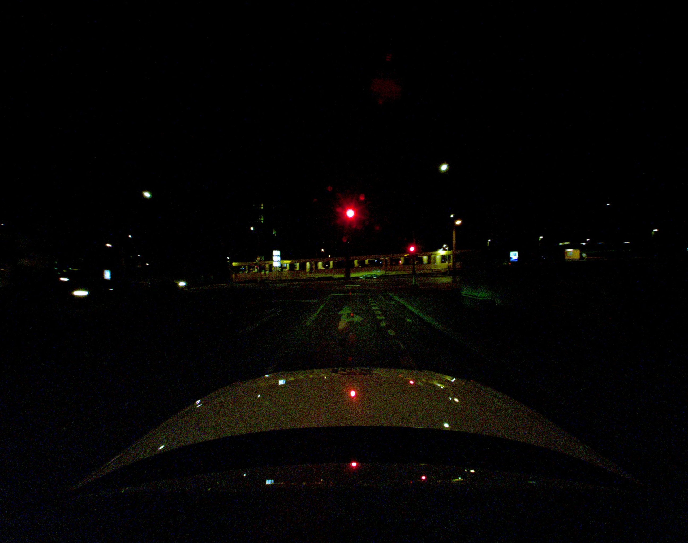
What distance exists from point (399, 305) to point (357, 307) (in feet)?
5.66

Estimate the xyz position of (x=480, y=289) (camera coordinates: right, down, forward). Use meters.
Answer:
(4.05, 0.60, 7.93)

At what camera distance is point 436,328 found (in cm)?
640

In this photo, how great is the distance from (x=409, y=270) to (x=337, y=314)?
1194 inches

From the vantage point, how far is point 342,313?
8.67m

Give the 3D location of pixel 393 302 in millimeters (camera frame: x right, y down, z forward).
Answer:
(1952, 1409, 11330)

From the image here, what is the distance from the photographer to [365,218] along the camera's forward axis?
2040cm

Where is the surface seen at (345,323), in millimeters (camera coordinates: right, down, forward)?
(-86, 1448, 7002)

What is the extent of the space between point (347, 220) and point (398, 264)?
18948 millimetres

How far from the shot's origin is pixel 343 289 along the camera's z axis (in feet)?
66.0

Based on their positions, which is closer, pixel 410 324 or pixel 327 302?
pixel 410 324

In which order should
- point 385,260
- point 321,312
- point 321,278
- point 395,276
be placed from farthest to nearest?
point 321,278, point 385,260, point 395,276, point 321,312

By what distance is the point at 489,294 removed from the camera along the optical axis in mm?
7936

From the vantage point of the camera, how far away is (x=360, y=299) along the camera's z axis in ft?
41.8

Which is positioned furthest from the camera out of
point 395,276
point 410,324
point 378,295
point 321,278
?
point 321,278

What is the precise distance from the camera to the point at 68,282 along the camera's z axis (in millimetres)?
11523

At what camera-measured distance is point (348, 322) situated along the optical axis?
23.6ft

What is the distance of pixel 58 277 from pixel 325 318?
12.7 metres

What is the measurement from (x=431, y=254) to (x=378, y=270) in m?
7.84

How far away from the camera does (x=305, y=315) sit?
8521 millimetres

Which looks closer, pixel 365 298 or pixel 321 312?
pixel 321 312

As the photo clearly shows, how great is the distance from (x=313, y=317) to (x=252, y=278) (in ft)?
115

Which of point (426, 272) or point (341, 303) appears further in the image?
point (426, 272)
